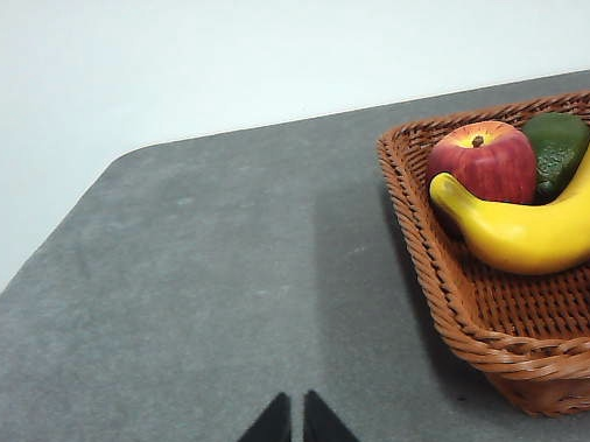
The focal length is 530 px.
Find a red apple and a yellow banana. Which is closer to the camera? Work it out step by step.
Red apple: at (490, 156), depth ≈ 32.4 cm
Yellow banana: at (515, 238), depth ≈ 28.8 cm
Comparison: 28.8 < 32.4
Closer to the camera: yellow banana
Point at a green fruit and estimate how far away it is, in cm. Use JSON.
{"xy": [560, 137], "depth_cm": 35.9}
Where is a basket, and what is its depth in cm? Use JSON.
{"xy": [547, 325], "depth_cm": 28.6}
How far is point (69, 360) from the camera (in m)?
0.35
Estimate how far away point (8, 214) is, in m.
0.78
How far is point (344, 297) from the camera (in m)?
0.36
